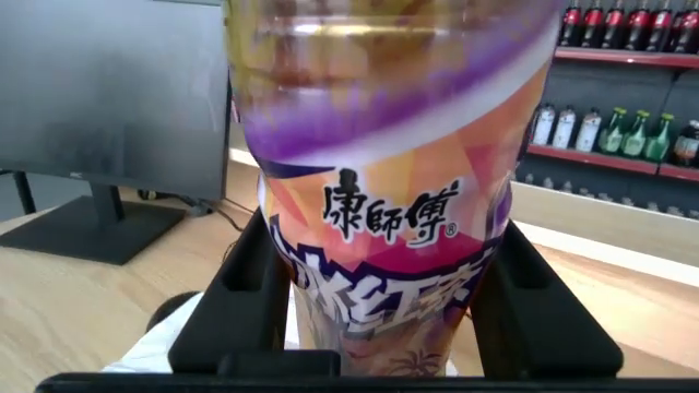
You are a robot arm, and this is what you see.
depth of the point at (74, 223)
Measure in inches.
25.1

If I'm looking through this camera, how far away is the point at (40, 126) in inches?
23.1

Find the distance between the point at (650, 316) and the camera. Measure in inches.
18.1

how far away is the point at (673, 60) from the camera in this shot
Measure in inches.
52.8

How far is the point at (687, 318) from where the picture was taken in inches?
17.4

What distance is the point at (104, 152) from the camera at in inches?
22.4

